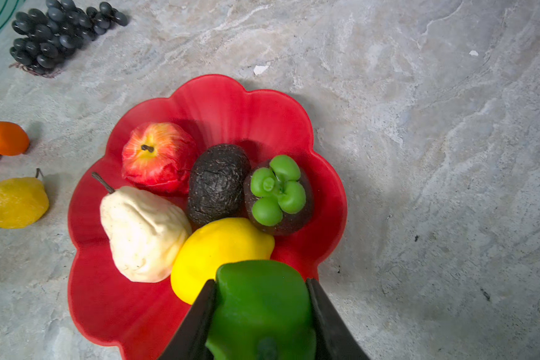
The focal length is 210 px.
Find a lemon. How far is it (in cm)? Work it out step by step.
Location: (219, 246)
Edge pixels: (170, 280), (257, 229)
Span in pixels = √((257 - 170)² + (280 - 229)²) = 101 px
Real span ≈ 7.4 cm
Depth = focal length × real span / span in pixels = 210 × 7.4 / 101 = 15.4 cm
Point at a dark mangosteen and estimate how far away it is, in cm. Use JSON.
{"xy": [278, 193], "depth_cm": 15.2}
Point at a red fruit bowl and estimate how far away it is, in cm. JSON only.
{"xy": [222, 91], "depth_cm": 22.3}
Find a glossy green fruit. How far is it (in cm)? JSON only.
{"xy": [261, 306], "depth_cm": 7.2}
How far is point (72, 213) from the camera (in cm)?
20.1
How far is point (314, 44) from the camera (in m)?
0.279
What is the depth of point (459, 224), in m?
0.190
